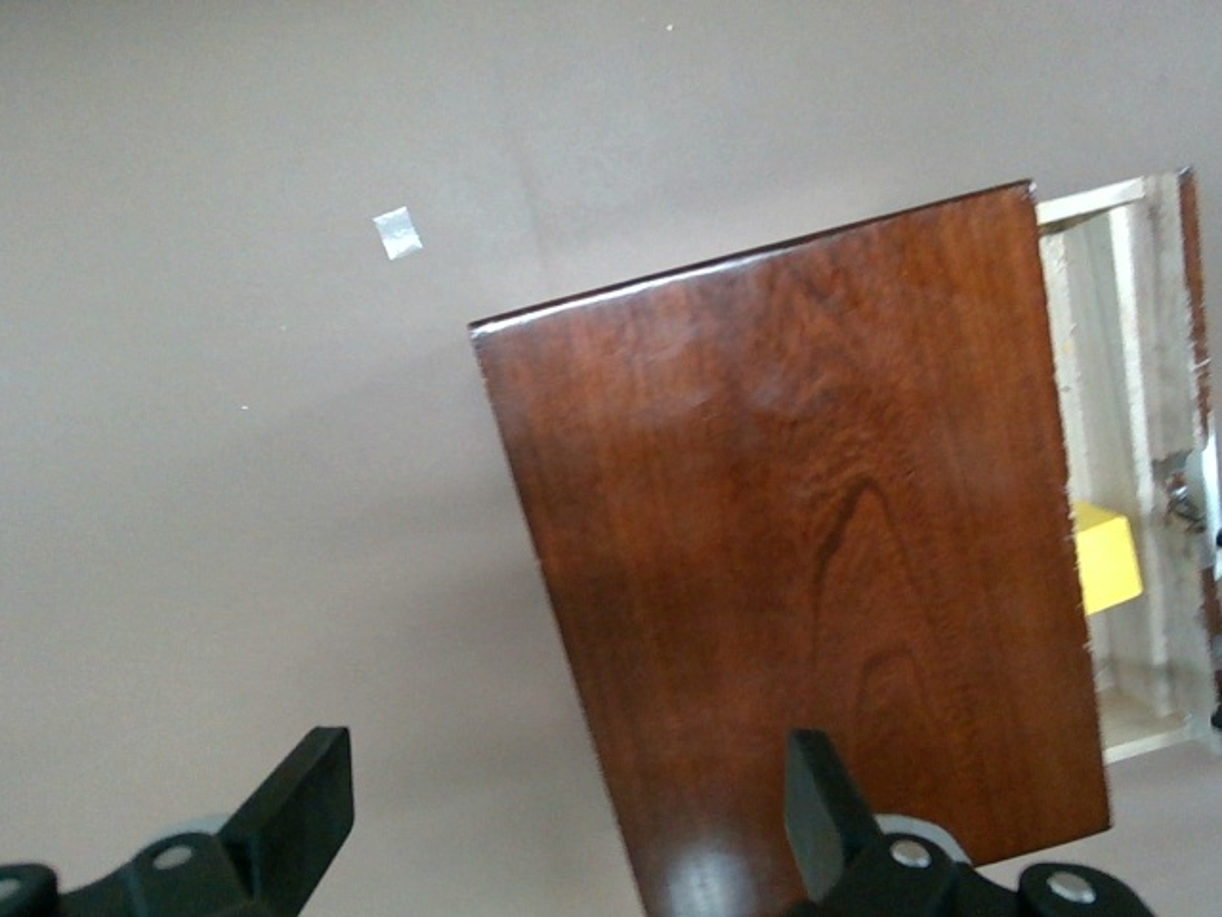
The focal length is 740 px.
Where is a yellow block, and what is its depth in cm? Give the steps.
Pixel: (1110, 574)
Edges: (1098, 507), (1115, 605)
Span in the image = √((1115 - 1098)² + (605 - 507)²) = 99 px
True span ≈ 5.6 cm
Distance from the camera = focal length × true span / span in the image = 740 × 5.6 / 99 = 41.9 cm
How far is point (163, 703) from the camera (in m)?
0.567
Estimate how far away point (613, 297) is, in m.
0.323
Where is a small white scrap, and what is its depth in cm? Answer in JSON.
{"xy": [396, 230], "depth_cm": 50.8}
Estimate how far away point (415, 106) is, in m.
0.492
